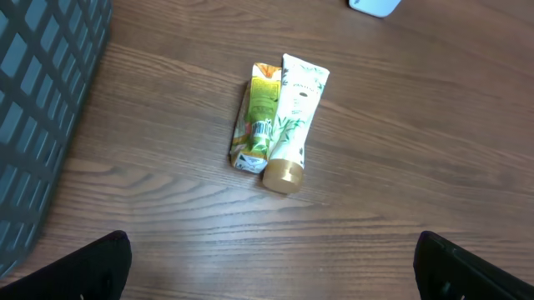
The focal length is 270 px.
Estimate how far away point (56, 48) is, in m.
0.212
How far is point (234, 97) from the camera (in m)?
0.384
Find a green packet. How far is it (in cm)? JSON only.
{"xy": [253, 144], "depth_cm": 30.5}
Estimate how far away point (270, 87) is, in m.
0.340
